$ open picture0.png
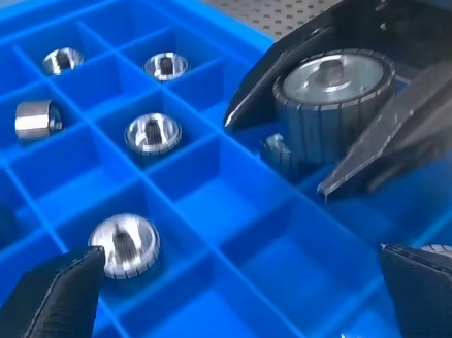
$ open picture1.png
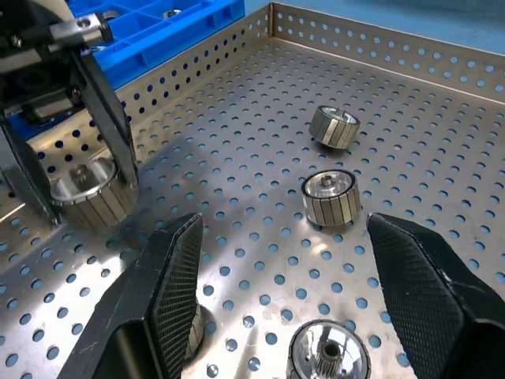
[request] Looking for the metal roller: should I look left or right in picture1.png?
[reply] Right.
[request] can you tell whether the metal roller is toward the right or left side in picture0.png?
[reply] Right.
